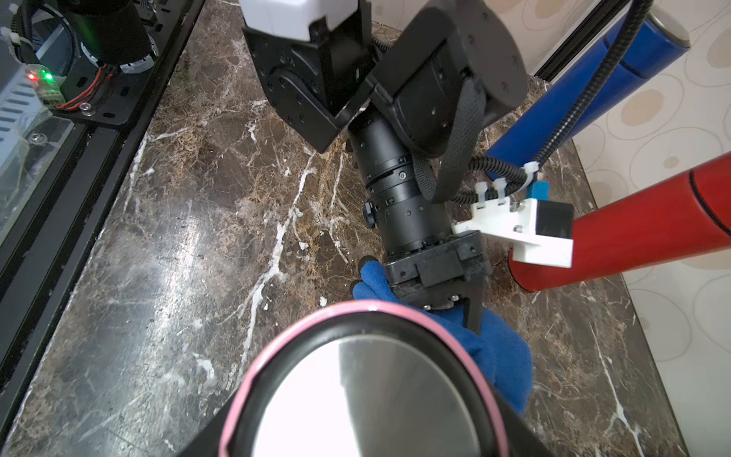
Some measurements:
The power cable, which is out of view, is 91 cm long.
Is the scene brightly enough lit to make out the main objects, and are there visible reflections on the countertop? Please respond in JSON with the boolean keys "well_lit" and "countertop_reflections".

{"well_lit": true, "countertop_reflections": true}

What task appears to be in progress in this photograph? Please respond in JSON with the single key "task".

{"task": "A black robotic arm appears to be handling a soft blue item on a marbled countertop, possibly to wipe the surface."}

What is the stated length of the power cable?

91 cm

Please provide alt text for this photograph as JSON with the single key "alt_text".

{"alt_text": "A black robotic arm reaches down to a soft blue item on a dark marbled countertop, with a red cylinder and a blue cylinder by a patterned wall and a pink-rimmed round object in the foreground."}

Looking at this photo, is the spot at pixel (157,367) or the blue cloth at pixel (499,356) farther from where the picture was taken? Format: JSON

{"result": "spot at pixel (157,367)"}

